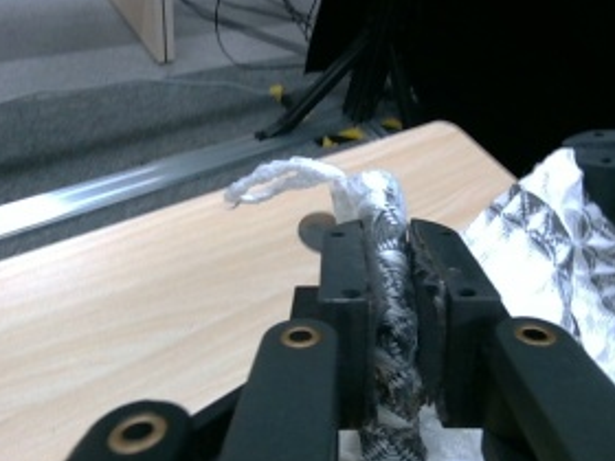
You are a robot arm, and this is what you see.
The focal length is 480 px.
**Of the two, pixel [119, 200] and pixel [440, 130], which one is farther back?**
pixel [119, 200]

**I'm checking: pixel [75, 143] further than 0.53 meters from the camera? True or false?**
True

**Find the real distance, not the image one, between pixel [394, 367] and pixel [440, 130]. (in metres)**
0.51

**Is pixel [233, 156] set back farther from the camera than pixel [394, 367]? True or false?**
True

